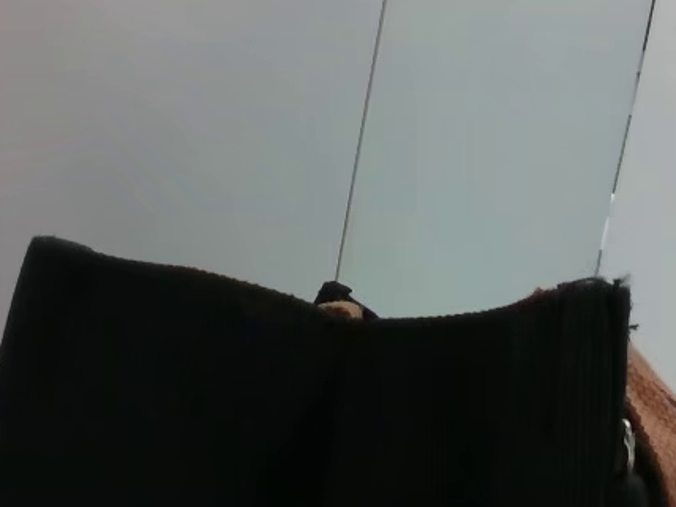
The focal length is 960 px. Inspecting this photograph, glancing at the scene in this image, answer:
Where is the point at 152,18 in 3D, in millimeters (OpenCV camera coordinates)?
(-106, -134, 553)

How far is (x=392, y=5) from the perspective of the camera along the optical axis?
0.703 metres

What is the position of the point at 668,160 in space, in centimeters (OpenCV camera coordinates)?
(32.1, -9.0, 96.4)

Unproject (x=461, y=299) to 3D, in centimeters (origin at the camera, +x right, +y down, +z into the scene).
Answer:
(10.8, 4.0, 84.0)

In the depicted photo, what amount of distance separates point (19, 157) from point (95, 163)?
0.047 meters

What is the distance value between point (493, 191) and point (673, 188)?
224 mm

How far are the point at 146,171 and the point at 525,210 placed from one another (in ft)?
1.397

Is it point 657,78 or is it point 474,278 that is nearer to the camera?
point 474,278

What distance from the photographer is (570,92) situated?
908mm

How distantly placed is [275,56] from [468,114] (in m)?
0.223

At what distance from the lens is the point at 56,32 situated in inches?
20.10

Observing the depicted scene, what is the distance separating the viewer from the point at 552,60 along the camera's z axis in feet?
2.860

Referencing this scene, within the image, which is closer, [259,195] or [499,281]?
[259,195]

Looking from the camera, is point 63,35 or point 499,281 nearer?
point 63,35

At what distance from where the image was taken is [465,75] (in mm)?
782

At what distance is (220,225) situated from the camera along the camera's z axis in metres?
0.620

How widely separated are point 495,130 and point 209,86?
1.040ft

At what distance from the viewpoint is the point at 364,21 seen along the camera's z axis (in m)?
0.684

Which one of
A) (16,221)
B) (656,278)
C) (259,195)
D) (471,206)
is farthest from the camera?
(656,278)

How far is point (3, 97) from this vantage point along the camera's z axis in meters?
0.495

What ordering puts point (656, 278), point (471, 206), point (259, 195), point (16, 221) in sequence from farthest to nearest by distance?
point (656, 278) → point (471, 206) → point (259, 195) → point (16, 221)

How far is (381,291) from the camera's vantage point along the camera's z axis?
0.756 m

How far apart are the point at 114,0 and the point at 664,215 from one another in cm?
62.5
